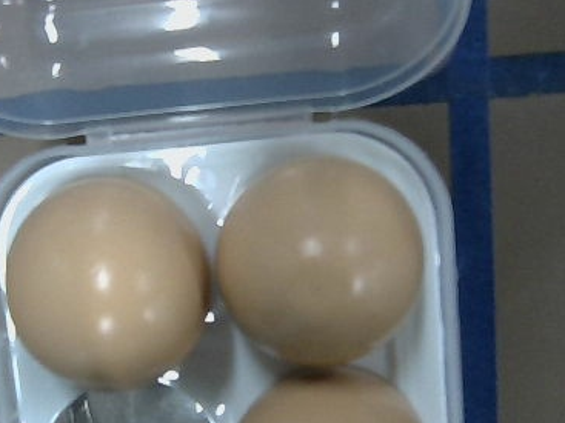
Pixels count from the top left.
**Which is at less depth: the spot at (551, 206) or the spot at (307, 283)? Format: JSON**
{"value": "spot at (307, 283)"}

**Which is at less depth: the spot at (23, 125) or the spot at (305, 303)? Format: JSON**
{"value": "spot at (305, 303)"}

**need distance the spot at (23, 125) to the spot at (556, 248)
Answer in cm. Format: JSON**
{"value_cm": 14.2}

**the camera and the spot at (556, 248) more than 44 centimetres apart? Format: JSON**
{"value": false}

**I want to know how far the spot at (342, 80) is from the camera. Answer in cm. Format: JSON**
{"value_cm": 18.5}

